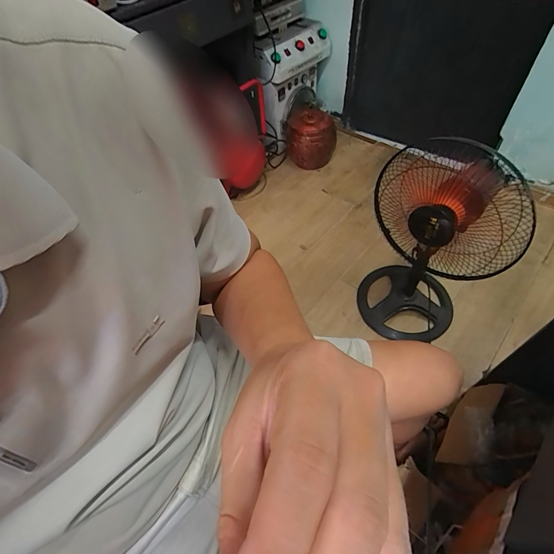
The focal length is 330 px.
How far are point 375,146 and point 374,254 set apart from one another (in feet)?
2.438

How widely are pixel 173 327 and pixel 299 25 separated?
5.994 feet

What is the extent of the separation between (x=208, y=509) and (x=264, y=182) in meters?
1.523

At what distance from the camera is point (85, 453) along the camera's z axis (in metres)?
0.254

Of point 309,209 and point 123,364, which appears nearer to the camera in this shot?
point 123,364

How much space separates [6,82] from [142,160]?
0.074 metres

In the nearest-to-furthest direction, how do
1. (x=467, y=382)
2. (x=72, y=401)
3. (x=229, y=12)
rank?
(x=72, y=401)
(x=467, y=382)
(x=229, y=12)

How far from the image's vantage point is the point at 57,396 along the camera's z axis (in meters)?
0.217

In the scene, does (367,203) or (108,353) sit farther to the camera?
(367,203)

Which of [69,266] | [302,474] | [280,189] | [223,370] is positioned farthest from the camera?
[280,189]

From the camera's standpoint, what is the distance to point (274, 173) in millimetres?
1703

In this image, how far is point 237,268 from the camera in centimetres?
36.2

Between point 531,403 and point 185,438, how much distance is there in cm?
76.8

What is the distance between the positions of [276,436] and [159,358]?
197 millimetres

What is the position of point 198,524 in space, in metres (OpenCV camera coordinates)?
(-0.091, 0.285, 0.379)

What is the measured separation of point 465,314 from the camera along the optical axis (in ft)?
3.817

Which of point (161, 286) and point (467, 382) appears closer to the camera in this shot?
point (161, 286)

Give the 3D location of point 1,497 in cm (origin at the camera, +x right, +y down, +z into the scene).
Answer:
(-17.6, 14.1, 21.1)

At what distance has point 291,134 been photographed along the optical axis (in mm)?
1606

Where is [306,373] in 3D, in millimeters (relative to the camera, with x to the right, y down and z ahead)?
(12, 38, 132)

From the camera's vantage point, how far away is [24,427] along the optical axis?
20.5cm

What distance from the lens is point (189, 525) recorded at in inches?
14.81

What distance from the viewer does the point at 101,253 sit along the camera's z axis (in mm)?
209
